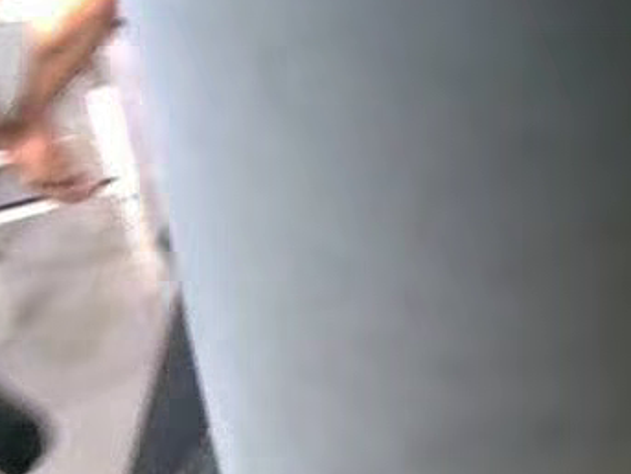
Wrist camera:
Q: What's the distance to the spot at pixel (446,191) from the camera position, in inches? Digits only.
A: 1.6
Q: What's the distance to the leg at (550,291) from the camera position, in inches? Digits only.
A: 1.6
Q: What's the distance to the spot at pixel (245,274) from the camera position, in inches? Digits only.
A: 2.0
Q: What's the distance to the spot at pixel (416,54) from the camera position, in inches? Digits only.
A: 1.5
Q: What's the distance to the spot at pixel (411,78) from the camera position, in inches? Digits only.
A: 1.6
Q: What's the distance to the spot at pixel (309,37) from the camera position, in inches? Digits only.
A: 1.6
